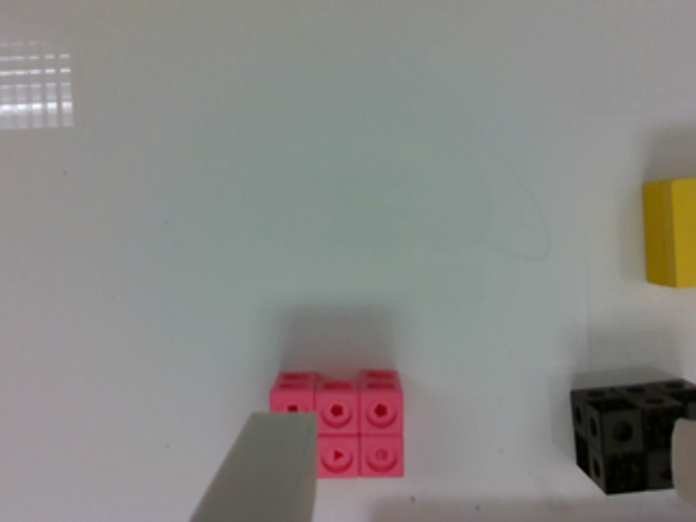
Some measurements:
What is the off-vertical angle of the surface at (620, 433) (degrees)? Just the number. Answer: 86
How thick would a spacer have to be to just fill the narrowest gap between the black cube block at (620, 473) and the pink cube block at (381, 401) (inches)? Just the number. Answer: 3.4
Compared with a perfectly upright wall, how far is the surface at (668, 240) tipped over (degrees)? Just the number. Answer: 2
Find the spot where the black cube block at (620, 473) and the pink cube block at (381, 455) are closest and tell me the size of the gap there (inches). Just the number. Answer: 3.4
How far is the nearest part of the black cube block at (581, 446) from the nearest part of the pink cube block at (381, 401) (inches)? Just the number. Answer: 3.5
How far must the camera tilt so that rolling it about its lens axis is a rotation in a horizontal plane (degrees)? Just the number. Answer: 3
